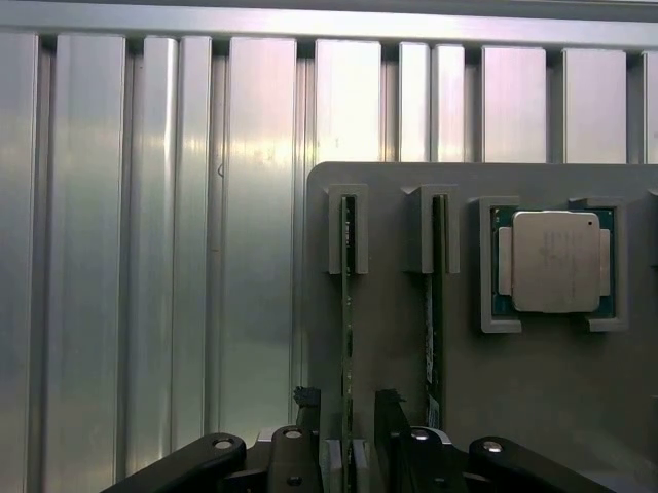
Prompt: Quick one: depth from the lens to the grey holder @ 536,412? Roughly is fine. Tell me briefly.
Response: Around 18 cm.

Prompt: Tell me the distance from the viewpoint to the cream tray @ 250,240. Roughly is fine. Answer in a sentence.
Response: This photo doesn't show any cream tray.

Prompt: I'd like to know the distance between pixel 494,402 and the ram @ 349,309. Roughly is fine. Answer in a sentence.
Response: They're about 8 cm apart.

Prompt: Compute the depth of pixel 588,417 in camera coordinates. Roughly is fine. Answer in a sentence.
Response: The camera is 18 cm from pixel 588,417.

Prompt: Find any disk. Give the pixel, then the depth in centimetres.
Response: The camera can't see the disk from here.

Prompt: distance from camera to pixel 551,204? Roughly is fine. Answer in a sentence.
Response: The depth is 18 cm.

